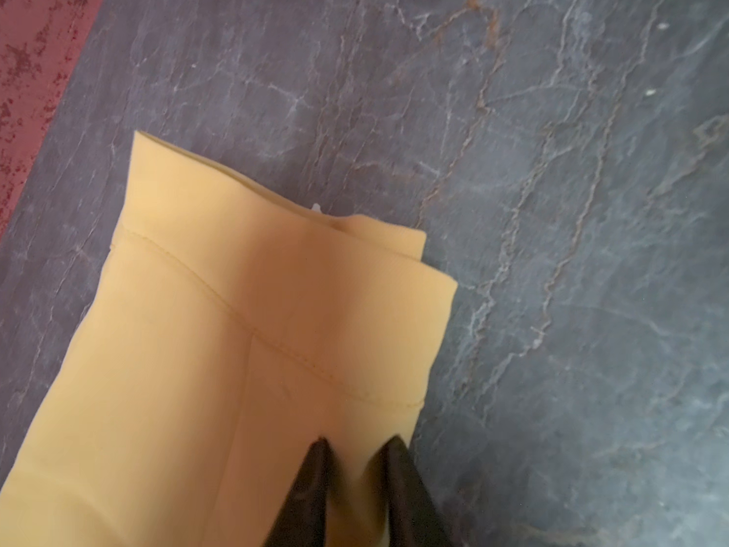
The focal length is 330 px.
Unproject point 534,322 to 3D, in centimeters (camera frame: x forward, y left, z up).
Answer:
(9.9, -5.0, -1.3)

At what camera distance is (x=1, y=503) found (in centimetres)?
15.9

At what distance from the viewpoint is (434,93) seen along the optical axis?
12.2cm

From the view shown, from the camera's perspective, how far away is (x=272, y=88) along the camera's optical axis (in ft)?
0.521

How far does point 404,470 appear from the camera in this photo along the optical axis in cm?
8.1

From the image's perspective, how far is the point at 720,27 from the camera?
8.9cm

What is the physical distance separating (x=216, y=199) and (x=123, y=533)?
13.1 centimetres

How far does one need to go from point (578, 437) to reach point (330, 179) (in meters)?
0.116

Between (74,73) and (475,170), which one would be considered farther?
(74,73)

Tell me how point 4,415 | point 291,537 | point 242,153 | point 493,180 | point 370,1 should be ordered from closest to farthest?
point 291,537 → point 493,180 → point 370,1 → point 242,153 → point 4,415

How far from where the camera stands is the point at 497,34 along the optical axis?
114mm

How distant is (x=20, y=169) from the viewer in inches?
11.42

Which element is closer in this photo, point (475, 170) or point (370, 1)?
point (475, 170)

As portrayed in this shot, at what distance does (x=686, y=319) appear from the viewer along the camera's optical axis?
0.085m

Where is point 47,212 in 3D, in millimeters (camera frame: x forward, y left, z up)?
(247, 244, 44)

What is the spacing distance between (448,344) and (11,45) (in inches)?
15.08

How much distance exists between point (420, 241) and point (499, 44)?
6.9cm

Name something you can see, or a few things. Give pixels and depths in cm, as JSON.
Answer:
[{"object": "mustard skirt", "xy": [196, 359], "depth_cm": 12.3}]
